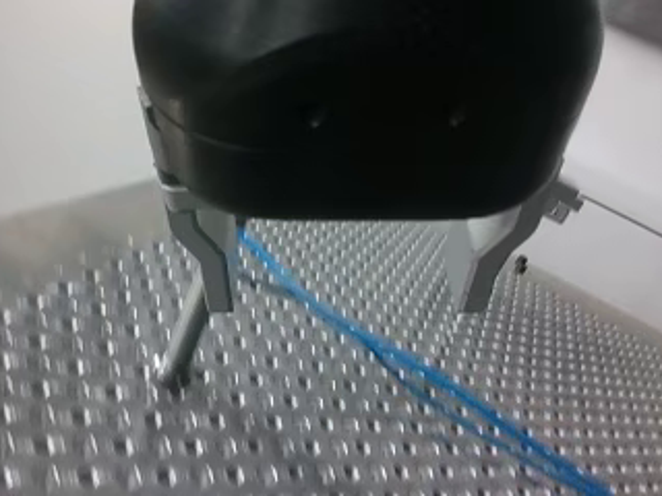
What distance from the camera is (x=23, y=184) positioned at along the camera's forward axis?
4.842 feet

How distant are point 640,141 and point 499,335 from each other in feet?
3.128

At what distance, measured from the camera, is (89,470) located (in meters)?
0.216

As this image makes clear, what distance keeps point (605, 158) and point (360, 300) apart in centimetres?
103.0

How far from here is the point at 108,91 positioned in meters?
1.330

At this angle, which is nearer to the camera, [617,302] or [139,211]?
[139,211]

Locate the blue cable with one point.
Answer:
[340,323]

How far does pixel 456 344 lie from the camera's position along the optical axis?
435 mm

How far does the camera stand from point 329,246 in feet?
1.613

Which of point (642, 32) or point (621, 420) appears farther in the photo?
point (642, 32)

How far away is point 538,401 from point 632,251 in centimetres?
76.3

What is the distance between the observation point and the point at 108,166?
54.48 inches

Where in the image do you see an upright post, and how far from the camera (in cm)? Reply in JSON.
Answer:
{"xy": [187, 337], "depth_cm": 26.7}

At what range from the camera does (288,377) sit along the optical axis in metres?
0.316

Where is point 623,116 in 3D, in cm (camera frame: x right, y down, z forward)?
(56.7, -25.4, 126.4)

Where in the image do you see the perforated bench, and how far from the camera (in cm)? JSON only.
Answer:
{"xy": [42, 435], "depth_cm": 22.0}

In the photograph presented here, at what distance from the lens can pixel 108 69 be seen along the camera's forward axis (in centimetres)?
131.6

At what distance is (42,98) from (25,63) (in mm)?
82

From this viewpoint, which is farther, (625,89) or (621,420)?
(625,89)

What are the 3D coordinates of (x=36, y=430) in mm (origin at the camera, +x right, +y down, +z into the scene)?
(-106, 66, 221)
